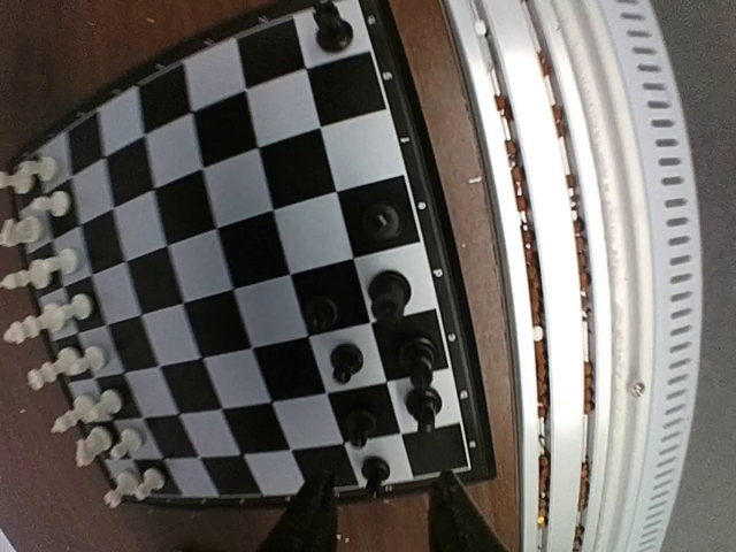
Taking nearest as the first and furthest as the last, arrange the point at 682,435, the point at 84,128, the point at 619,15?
the point at 619,15 < the point at 84,128 < the point at 682,435

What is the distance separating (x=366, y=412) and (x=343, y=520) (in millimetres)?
103

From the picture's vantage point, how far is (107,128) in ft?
0.567

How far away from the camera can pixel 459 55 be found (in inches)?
6.78

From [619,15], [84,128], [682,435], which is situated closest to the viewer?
[619,15]

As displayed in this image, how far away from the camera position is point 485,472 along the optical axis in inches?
7.75

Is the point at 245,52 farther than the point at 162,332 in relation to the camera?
No

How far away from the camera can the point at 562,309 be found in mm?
192

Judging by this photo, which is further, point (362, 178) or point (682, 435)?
point (682, 435)

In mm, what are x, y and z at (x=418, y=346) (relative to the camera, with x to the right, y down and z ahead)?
(19, 28, 182)

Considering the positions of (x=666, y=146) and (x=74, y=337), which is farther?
(x=74, y=337)

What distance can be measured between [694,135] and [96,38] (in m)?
0.384

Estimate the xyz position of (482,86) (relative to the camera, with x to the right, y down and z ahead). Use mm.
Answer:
(52, -101, 173)

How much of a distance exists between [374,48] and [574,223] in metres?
0.135

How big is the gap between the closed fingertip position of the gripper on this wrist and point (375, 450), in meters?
0.110

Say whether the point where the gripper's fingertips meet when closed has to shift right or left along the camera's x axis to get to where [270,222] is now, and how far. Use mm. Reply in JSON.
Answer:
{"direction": "left", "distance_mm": 52}

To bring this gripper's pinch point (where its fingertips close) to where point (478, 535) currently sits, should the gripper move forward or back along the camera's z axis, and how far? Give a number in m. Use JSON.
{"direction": "back", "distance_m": 0.031}

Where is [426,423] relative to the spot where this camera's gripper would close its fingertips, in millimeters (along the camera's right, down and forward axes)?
(21, 11, 81)

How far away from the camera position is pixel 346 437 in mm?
197

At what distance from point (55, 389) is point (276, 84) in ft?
0.935

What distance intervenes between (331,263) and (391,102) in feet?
0.261

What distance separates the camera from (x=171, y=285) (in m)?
0.187

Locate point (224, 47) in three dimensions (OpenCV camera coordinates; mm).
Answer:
(-79, -122, 162)

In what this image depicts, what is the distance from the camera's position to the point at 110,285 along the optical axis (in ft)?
0.623

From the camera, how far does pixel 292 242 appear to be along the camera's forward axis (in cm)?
17.8

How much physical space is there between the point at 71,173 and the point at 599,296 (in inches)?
12.48

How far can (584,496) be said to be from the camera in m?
0.216
